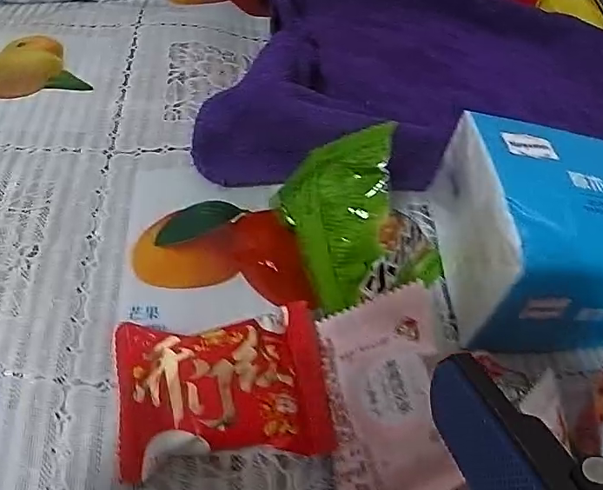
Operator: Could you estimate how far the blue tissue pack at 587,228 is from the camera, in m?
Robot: About 0.191 metres from the camera.
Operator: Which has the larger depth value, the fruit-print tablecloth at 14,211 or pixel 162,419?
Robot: It would be the fruit-print tablecloth at 14,211.
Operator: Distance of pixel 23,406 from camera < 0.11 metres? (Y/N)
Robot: N
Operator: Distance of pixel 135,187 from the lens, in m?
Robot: 0.234 metres or so.
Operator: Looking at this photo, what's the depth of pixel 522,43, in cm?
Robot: About 40.8 centimetres from the camera.
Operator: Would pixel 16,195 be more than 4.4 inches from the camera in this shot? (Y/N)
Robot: Y
